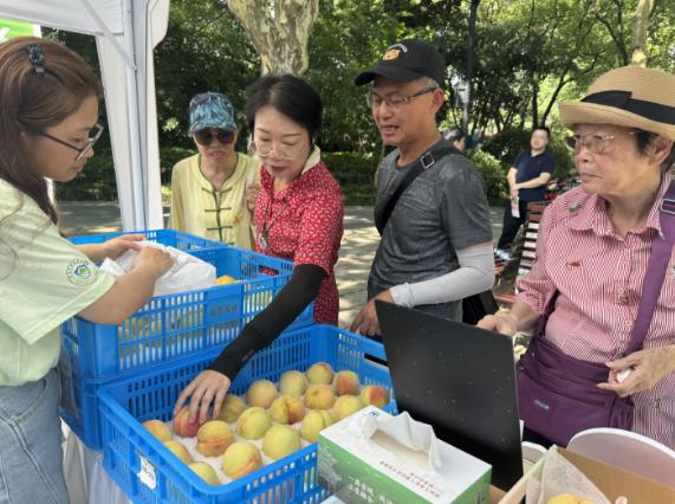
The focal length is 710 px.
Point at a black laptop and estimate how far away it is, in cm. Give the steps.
Location: (456, 383)
Opposite edges: (378, 301), (520, 476)
Apparent size = √((520 − 378)² + (476 − 301)²) = 225 px
Real size ≈ 38.5 cm
Distance = focal length × real size ÷ apparent size = 710 × 38.5 ÷ 225 = 121.5 cm
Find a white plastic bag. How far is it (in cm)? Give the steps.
Location: (173, 277)
Opposite edges: (104, 260), (214, 277)
Apparent size = √((214 − 104)² + (277 − 260)²) = 111 px
Real size ≈ 25.0 cm
Distance = focal length × real size ÷ apparent size = 710 × 25.0 ÷ 111 = 159.9 cm
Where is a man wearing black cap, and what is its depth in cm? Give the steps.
Location: (422, 195)
Opposite edges: (408, 39), (436, 314)
Apparent size = √((436 − 408)² + (314 − 39)²) = 276 px
Real size ≈ 72.2 cm
Distance = focal length × real size ÷ apparent size = 710 × 72.2 ÷ 276 = 185.7 cm
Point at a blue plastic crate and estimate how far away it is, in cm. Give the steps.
Location: (180, 318)
Opposite edges: (64, 366), (291, 271)
Apparent size = √((291 − 64)² + (366 − 271)²) = 246 px
Real size ≈ 53.5 cm
Distance = focal length × real size ÷ apparent size = 710 × 53.5 ÷ 246 = 154.4 cm
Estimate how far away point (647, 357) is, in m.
1.467
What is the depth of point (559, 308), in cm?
171.7
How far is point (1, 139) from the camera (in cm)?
131.5
